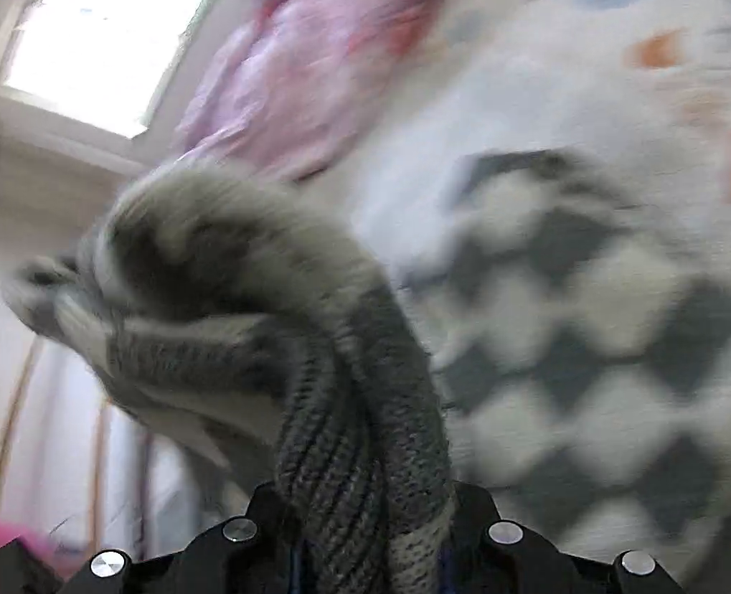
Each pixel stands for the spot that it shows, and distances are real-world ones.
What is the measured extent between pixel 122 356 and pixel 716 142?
24.9cm

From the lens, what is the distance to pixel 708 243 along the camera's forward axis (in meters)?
0.15

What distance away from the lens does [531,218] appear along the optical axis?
0.24 metres

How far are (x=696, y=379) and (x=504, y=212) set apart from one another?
0.16 meters

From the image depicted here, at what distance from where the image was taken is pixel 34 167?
2445 millimetres

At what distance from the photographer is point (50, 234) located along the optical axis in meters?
2.80

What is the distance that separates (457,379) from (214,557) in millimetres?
202

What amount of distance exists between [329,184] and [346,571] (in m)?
0.56

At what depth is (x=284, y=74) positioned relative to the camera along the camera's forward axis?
0.65 metres

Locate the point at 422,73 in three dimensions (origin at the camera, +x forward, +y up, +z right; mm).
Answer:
(472, 265, 65)

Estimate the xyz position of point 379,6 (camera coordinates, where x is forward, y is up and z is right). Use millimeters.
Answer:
(478, 373, 16)

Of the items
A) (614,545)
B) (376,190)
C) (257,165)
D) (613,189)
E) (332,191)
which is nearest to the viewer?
(614,545)

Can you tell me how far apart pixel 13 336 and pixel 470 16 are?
2.73 metres

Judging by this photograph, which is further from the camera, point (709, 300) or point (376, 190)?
point (376, 190)

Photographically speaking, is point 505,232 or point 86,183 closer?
point 505,232

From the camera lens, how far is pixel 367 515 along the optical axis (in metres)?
0.07

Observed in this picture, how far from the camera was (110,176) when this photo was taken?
2.72 meters

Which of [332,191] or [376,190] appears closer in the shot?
[376,190]

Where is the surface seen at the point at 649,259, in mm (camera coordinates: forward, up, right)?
(169, 20, 127)

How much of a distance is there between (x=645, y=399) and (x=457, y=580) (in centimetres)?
13.0

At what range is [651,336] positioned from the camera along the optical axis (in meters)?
0.16

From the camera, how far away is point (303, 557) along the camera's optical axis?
70 millimetres

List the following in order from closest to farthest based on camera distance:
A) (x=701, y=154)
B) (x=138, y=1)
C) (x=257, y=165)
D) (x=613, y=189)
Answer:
(x=701, y=154), (x=613, y=189), (x=257, y=165), (x=138, y=1)
